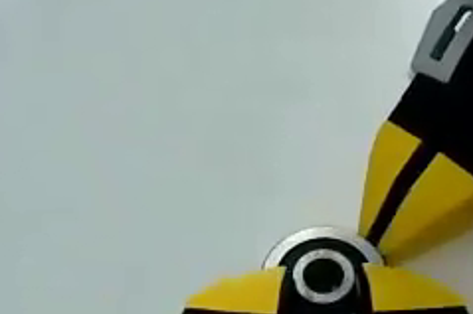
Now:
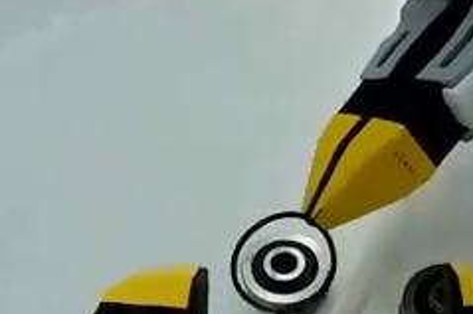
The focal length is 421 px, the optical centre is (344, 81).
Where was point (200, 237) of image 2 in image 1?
[207, 231]
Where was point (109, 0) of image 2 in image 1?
out of view
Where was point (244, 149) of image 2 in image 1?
[264, 107]
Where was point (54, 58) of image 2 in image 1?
[42, 8]
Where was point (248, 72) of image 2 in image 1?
[267, 13]
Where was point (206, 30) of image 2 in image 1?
out of view
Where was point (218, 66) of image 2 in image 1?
[231, 7]
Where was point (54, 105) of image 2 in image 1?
[36, 61]
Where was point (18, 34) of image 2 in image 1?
out of view
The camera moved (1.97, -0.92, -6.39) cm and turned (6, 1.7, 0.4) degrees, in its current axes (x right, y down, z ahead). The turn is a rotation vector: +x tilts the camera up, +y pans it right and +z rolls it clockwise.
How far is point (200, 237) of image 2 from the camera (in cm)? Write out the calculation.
Match in image 1: (207, 231)
Lens distortion: too large to triangulate
Depth by eye ≈ 21.4 cm
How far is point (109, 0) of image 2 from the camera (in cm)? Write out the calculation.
Match in image 1: out of view, so can't triangulate
Depth by eye ≈ 51.9 cm
